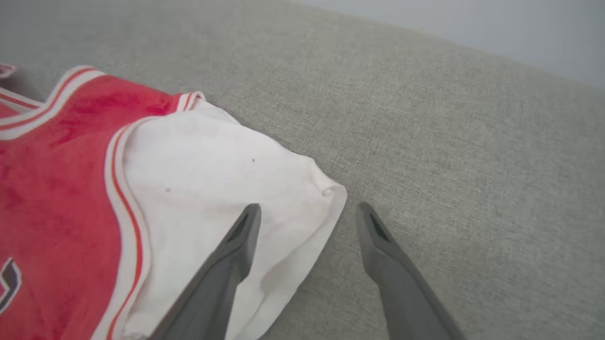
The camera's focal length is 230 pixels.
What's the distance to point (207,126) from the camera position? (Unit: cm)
12.8 cm.
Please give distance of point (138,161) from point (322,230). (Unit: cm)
10.4 cm.
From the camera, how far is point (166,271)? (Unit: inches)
4.3 in.
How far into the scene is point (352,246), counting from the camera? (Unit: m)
0.128 m.
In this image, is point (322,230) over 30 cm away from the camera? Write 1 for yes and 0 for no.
0
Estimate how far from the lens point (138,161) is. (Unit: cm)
12.3 cm.
